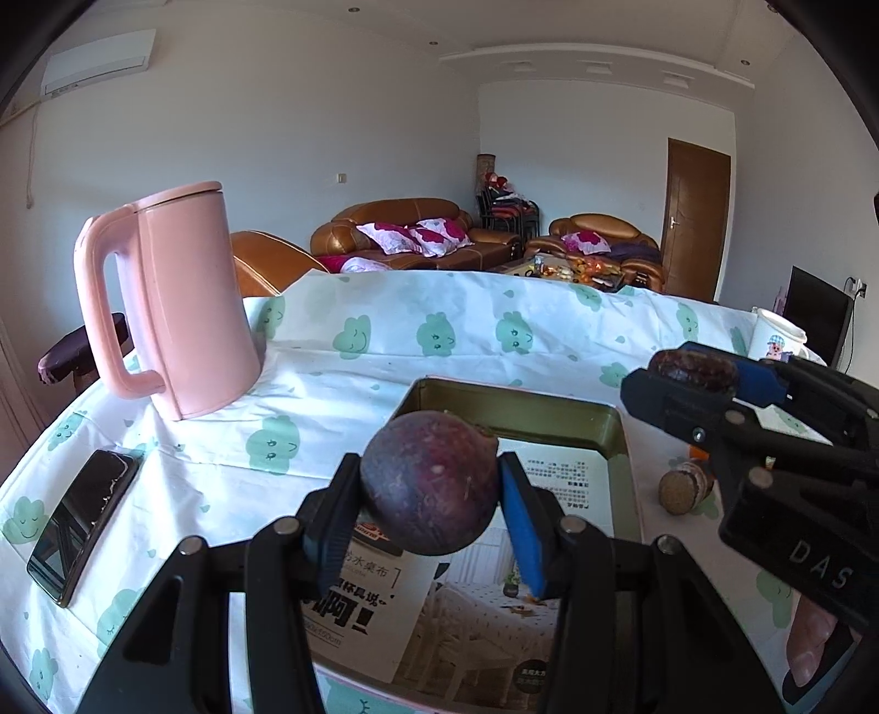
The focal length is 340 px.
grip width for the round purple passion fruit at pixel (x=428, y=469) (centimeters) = 4.3
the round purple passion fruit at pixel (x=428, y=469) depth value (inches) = 3.7
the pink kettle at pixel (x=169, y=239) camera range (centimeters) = 19.9
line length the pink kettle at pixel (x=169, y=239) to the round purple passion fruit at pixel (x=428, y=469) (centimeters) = 27.9
